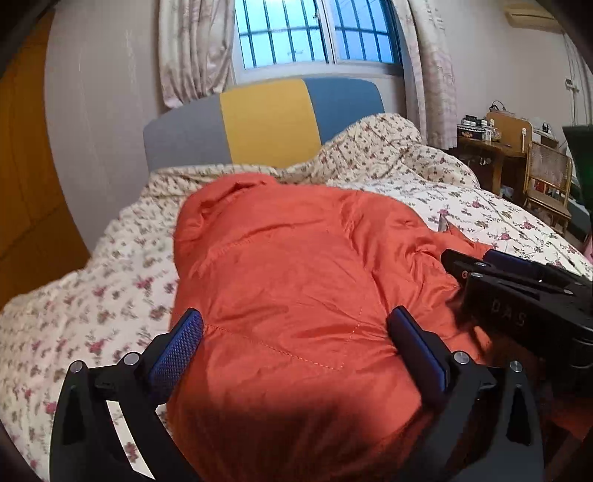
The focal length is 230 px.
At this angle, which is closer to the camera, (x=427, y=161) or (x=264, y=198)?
(x=264, y=198)

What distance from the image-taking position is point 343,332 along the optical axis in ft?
0.321

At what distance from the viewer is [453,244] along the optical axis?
0.511 feet

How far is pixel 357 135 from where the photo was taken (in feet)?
2.951

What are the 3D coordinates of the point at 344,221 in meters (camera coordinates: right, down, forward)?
(0.034, -0.019, 0.163)

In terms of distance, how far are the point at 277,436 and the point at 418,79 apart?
4.871ft

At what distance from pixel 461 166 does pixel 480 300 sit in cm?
80.2

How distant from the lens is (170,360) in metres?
0.070

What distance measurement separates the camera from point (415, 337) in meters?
0.080

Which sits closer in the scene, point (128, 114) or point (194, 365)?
point (194, 365)

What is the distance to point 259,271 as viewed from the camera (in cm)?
12.4

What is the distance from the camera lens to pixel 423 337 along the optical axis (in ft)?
0.255

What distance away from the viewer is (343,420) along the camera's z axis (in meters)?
0.066

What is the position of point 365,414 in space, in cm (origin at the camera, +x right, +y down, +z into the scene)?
(2.5, 6.0, 6.4)

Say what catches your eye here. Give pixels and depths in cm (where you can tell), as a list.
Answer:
- floral bedspread (111, 281): 29.0 cm
- orange door (26, 185)
- puffy orange quilted jacket (296, 267): 12.7 cm
- barred window (315, 33)

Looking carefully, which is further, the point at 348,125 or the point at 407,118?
the point at 407,118

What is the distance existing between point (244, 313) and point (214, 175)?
2.740ft

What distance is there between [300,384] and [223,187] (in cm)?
16.6
